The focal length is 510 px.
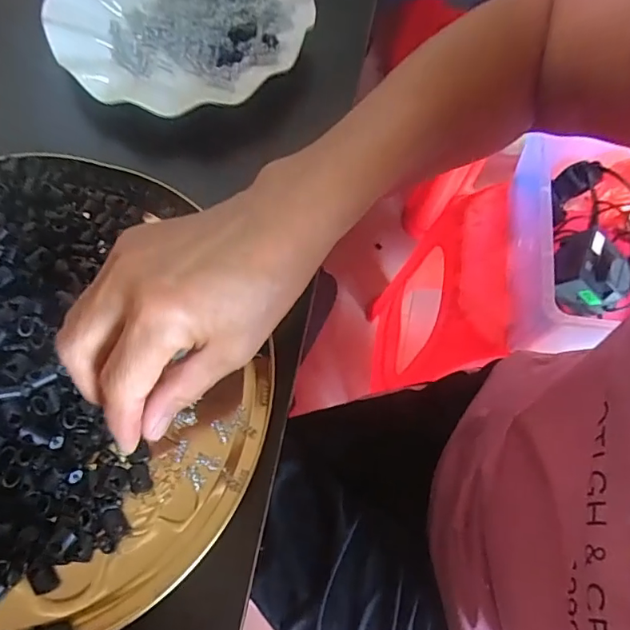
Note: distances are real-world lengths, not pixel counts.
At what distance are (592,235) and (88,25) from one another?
559 mm

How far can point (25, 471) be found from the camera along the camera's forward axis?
0.246 m

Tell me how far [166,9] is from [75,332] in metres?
0.302

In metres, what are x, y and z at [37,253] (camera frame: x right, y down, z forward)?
(-0.160, -0.035, 0.293)

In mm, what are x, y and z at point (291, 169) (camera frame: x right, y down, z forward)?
(-12, -67, 254)

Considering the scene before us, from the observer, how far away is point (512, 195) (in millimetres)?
683

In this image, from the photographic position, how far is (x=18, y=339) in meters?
0.270

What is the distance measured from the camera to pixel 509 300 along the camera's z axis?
660 mm

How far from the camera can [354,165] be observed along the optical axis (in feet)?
0.868

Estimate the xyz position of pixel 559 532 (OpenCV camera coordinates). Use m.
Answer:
(0.122, 0.109, 0.253)

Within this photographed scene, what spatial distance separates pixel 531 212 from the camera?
2.244 ft

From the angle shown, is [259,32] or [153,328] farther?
[259,32]

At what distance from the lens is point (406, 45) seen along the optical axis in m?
1.175

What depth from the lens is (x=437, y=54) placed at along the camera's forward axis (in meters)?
0.293

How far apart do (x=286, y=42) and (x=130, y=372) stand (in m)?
0.280

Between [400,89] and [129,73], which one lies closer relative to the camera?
[400,89]

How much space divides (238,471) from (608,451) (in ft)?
0.592

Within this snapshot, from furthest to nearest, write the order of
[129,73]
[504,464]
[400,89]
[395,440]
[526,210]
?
1. [526,210]
2. [395,440]
3. [129,73]
4. [504,464]
5. [400,89]

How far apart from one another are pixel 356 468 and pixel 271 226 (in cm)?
31.6

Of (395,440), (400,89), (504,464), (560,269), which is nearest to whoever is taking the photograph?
(400,89)

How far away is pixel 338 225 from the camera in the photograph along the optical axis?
0.246m

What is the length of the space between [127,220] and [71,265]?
1.90 inches

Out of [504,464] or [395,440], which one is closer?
[504,464]
